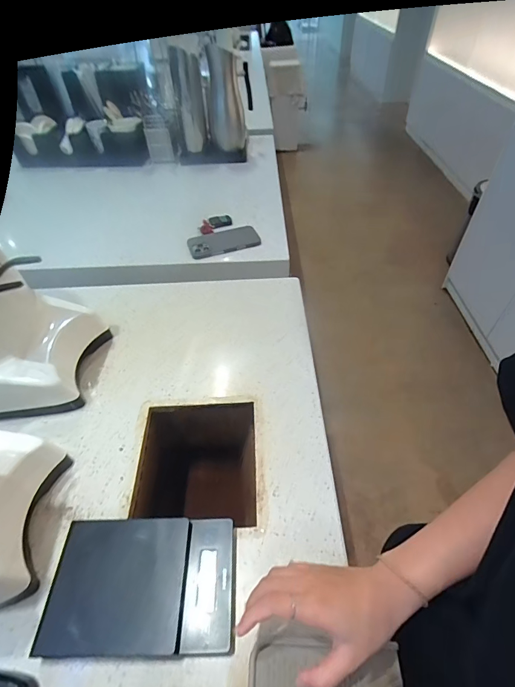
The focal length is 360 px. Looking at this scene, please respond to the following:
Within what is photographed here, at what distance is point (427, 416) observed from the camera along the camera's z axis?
1433 millimetres

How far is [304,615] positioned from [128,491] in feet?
0.878

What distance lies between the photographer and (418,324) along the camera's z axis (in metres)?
1.720

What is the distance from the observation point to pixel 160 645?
1.115 ft

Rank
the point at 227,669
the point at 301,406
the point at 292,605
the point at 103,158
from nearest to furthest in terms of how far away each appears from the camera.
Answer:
the point at 292,605 < the point at 227,669 < the point at 301,406 < the point at 103,158

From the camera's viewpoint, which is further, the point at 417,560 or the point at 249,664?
the point at 249,664

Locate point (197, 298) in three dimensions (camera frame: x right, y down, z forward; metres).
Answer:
(-0.118, -0.089, 0.707)

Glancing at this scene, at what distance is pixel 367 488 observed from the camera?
1.258 meters

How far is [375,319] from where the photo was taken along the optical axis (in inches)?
71.41

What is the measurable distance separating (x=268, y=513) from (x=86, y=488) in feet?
0.784

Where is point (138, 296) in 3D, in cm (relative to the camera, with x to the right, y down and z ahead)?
(-23.7, -9.4, 70.8)

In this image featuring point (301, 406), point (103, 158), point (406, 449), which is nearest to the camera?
point (301, 406)

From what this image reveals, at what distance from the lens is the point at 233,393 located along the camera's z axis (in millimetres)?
560

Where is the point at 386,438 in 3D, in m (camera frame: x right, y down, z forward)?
(0.500, 0.369, 1.384)

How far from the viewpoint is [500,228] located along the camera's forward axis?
133.5 centimetres

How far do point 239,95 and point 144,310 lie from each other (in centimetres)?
77.2

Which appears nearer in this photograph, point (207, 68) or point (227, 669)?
point (227, 669)

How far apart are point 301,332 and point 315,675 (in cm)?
44.8

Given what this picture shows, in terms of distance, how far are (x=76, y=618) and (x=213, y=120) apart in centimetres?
120.7

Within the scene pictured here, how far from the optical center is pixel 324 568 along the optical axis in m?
0.338

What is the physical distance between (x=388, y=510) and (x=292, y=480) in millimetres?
936

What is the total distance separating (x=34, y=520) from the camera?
1.443 feet
